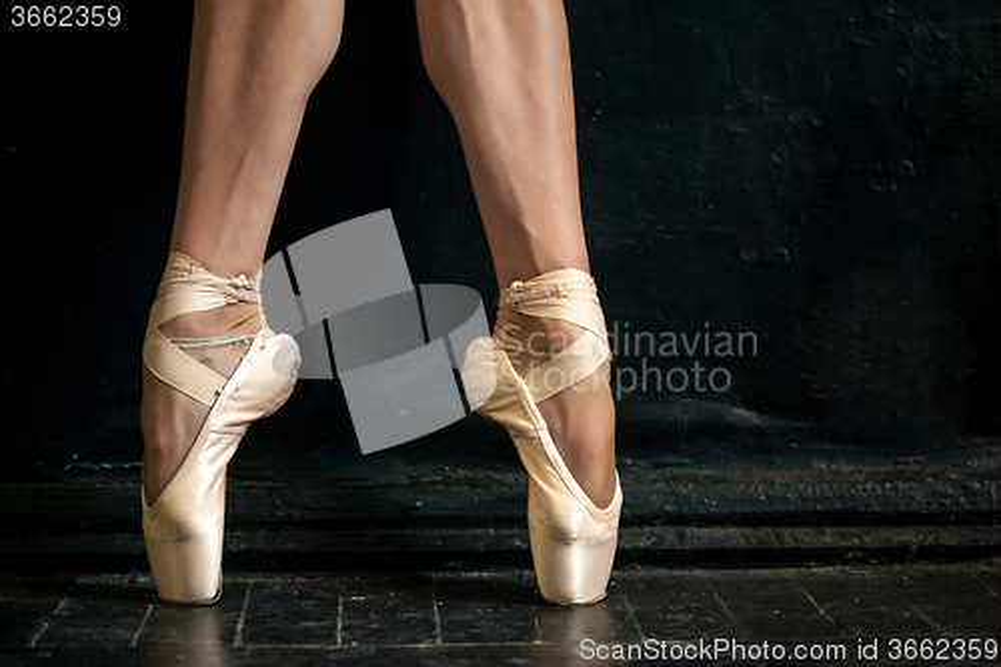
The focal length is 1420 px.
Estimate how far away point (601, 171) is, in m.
1.179
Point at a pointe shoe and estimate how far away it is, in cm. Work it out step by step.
Position in the image: (219, 433)
Edges: (187, 601), (223, 281)
Span in the image = sqrt((223 - 187)^2 + (601 - 281)^2) = 322 px
True span: about 23.0 cm
Distance = focal length * true span / span in the image = 1420 * 23.0 / 322 = 101.4 cm
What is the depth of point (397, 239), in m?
1.180
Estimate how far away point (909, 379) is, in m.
1.191
